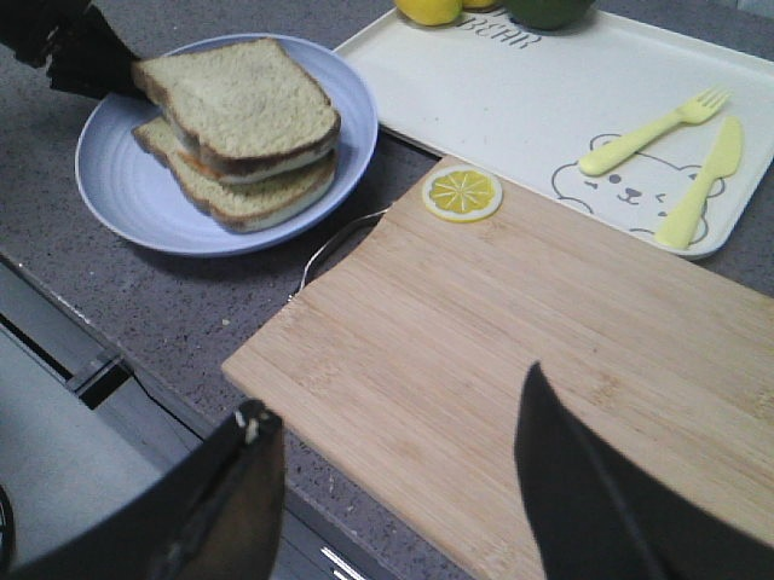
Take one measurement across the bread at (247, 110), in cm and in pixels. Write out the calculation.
True span ≈ 11.6 cm
Edge pixels: (172, 125), (327, 96)
Span in the image = √((327 − 172)² + (125 − 96)²) = 158 px
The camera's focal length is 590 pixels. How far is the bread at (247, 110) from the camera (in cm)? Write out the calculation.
Depth = focal length × true span / span in the image = 590 × 11.6 / 158 = 43.3 cm
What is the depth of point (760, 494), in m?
0.292
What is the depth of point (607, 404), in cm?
32.6
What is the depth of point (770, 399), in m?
0.324
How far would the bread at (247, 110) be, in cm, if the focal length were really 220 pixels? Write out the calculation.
Depth = focal length × true span / span in the image = 220 × 11.6 / 158 = 16.2 cm
